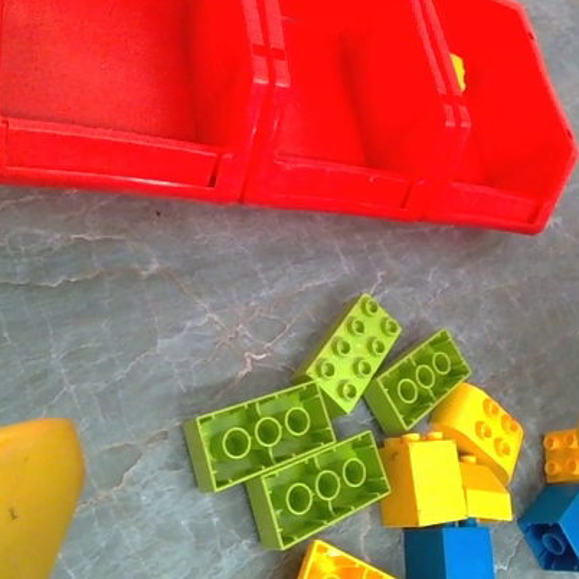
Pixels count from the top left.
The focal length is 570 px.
Cutting the photo along a vertical line between the green lego at [320, 488] and the blue brick at [566, 527], which half, left or right, would the blue brick at [566, 527] end up in? right
Would pushing the blue brick at [566, 527] to the right, as seen from the camera, move it toward the green lego at [320, 488]? no
